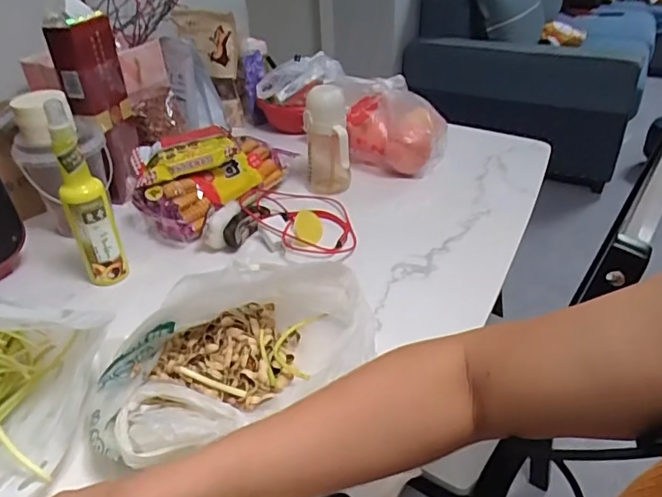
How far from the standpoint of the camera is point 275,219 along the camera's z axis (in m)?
0.762

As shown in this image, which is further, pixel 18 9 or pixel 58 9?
pixel 18 9

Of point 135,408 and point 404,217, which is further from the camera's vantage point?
point 404,217

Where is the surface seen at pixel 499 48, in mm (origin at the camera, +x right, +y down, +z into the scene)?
(738, -873, 2275)

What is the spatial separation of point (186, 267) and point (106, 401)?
0.986 feet

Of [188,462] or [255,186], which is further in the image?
[255,186]

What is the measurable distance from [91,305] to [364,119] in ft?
1.694

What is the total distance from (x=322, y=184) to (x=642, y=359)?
2.268 ft

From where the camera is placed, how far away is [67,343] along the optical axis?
0.540 m

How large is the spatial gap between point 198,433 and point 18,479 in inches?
6.40

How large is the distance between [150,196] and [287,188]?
0.746 feet

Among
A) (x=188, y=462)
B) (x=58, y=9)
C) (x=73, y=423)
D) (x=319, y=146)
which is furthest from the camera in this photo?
(x=319, y=146)

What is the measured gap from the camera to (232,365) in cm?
54.5

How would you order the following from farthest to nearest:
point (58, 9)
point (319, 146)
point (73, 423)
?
point (319, 146), point (58, 9), point (73, 423)

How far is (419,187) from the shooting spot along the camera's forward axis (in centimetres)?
91.6

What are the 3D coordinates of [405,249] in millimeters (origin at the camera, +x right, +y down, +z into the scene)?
(132, 2, 924)

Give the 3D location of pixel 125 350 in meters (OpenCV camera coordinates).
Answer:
(-0.209, 0.103, 0.528)

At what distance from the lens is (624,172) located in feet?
7.718

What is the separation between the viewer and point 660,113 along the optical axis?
8.025 ft

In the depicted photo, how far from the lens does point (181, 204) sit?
780 millimetres

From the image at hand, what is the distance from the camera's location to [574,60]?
211.0 centimetres

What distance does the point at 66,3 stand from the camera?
29.09 inches

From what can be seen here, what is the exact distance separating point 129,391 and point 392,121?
60.4 cm
